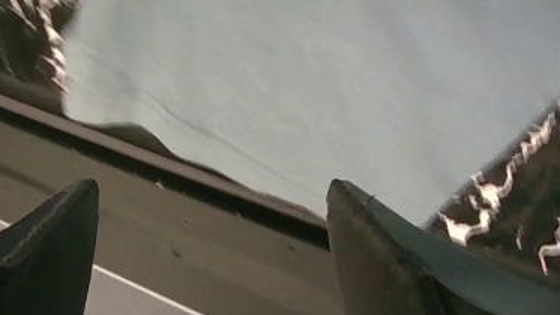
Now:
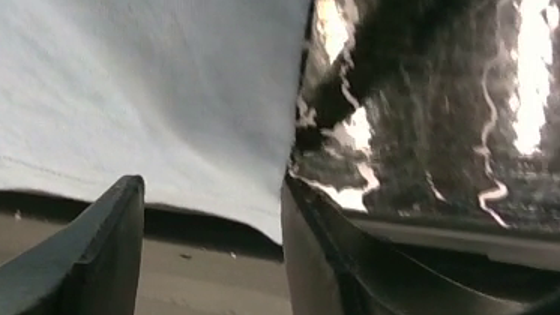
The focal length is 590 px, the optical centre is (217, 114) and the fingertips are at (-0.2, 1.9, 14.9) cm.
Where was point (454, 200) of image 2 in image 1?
[525, 248]
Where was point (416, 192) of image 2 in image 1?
[505, 238]
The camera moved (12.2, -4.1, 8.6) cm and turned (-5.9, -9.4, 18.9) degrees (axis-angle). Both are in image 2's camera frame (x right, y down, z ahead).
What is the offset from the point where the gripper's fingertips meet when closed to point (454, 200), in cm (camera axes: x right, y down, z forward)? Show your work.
In image 1: (525, 248)
Lens distortion: small
Corrected for the turn = (525, 248) rotated by (5.9, 9.4, -18.9) degrees = (676, 64)
Parallax in x = 676 − 454 = 222 px
Pixels from centre = 676 − 217 = 459 px
Depth = (focal length × move right − pixels from centre × move ahead) / parallax = (590 × 12.2 − 459 × 8.6) / 222 = (7198 − 3947.4) / 222 = 3250.6 / 222 = 14.6 cm
Right of the camera = (x − centre x) × depth / focal length = (454 − 217) × 14.6 / 590 = 5.9 cm
Down from the camera = (y − centre y) × depth / focal length = (200 − 114) × 14.6 / 590 = 2.1 cm
From the fingertips = (right, down, depth) − fingertips = (5.9, 2.1, 14.6) − (-0.2, 1.9, 14.9) = (6.1, 0.2, -0.3) cm
If I closed now, would that point be between the fingertips? no
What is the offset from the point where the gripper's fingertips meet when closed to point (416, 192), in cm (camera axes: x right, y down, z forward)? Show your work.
In image 1: (505, 238)
Lens distortion: small
Corrected for the turn = (505, 238) rotated by (5.9, 9.4, -18.9) degrees = (650, 61)
Parallax in x = 650 − 416 = 234 px
Pixels from centre = 650 − 217 = 433 px
Depth = (focal length × move right − pixels from centre × move ahead) / parallax = (590 × 12.2 − 433 × 8.6) / 234 = (7198 − 3723.8) / 234 = 3474.2 / 234 = 14.8 cm
Right of the camera = (x − centre x) × depth / focal length = (416 − 217) × 14.8 / 590 = 5.0 cm
Down from the camera = (y − centre y) × depth / focal length = (192 − 114) × 14.8 / 590 = 2.0 cm
From the fingertips = (right, down, depth) − fingertips = (5.0, 2.0, 14.8) − (-0.2, 1.9, 14.9) = (5.2, 0.1, -0.1) cm
If I closed now, would that point be between the fingertips? no
